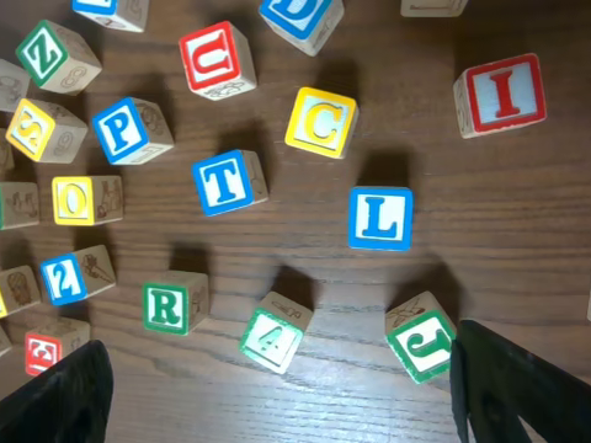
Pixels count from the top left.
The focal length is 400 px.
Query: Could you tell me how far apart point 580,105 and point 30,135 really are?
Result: 30.6 centimetres
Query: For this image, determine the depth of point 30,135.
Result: 23.7 centimetres
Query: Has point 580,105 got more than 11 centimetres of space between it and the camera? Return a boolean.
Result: true
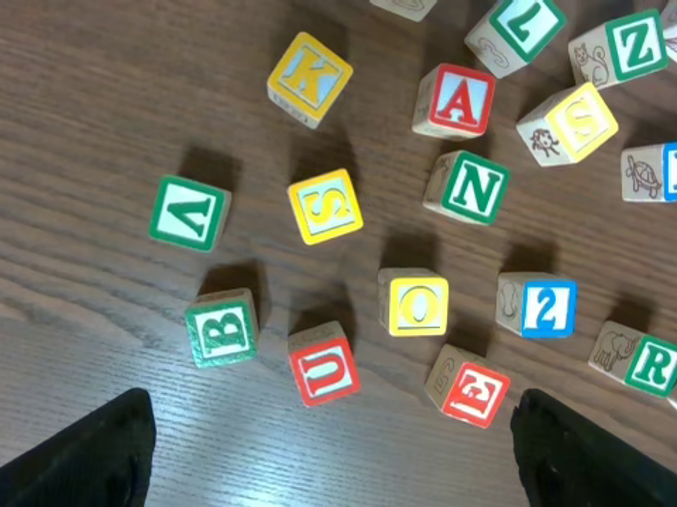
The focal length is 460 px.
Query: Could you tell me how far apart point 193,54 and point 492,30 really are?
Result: 14.9 centimetres
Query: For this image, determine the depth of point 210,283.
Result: 24.6 centimetres
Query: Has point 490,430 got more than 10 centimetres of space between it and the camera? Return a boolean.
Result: true
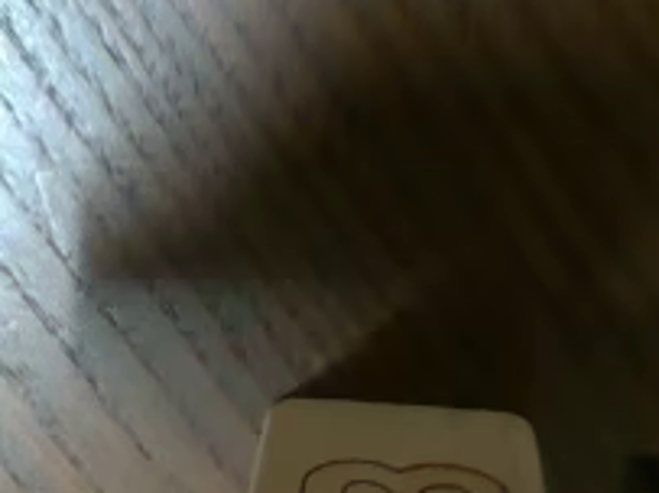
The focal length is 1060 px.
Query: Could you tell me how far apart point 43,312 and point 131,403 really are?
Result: 1.5 centimetres
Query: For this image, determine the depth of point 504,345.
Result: 11.7 centimetres
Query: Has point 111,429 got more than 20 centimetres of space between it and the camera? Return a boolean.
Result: false
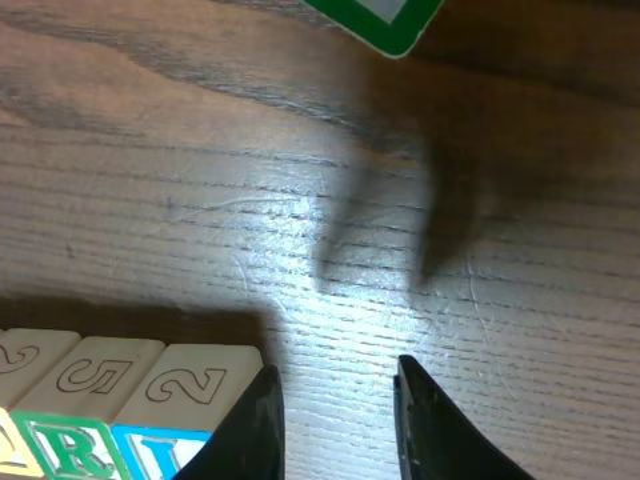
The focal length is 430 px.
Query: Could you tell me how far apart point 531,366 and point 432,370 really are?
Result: 2.5 centimetres
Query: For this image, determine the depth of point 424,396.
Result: 7.3 centimetres
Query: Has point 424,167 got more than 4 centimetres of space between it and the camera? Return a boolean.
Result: true
